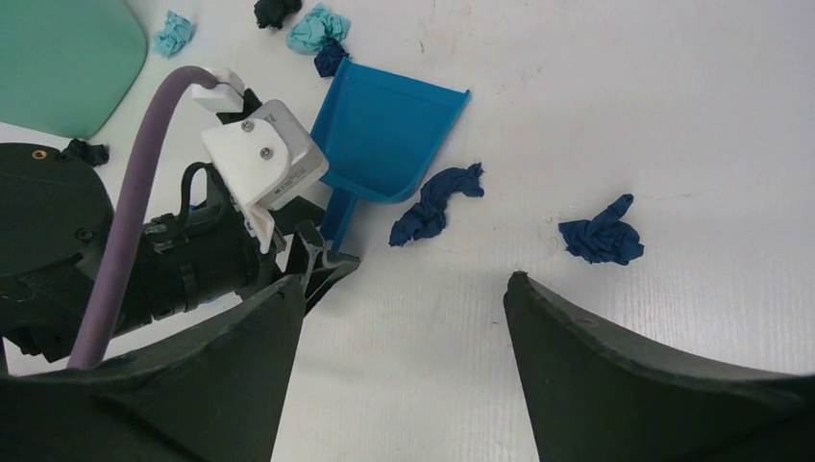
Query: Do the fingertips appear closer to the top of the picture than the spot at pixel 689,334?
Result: Yes.
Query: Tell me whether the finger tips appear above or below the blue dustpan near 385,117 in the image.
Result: The finger tips appear below the blue dustpan near 385,117 in the image.
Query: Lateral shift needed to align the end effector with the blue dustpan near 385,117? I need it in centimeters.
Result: Roughly 1.5 cm left.
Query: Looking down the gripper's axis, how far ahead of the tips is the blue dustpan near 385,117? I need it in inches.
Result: Close to 8.9 in.
